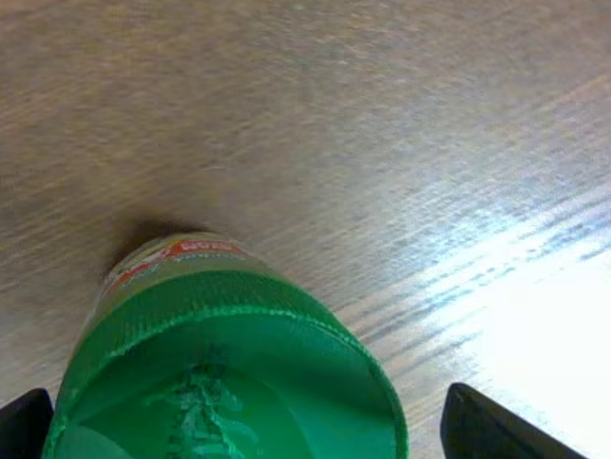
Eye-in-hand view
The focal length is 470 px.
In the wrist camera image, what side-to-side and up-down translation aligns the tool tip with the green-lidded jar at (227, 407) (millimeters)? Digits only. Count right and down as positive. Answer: [-3, -9]
